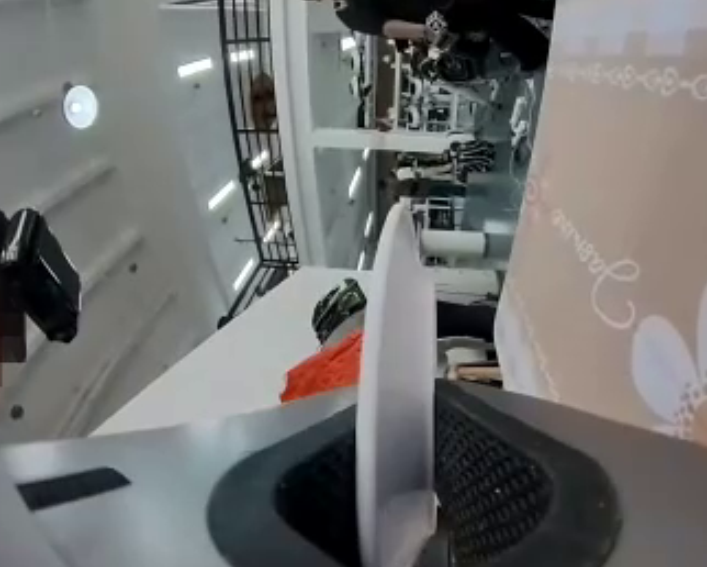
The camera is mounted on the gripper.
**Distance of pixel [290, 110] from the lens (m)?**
The depth is 4.228 meters.

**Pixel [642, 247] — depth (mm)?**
It's about 173 millimeters away.

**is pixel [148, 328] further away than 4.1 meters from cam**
Yes

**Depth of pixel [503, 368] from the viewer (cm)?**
49.4 centimeters or so.

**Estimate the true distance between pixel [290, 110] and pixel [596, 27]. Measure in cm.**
Somewhere around 469.7 centimeters.

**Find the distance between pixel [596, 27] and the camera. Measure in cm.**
The depth is 18.5 centimeters.

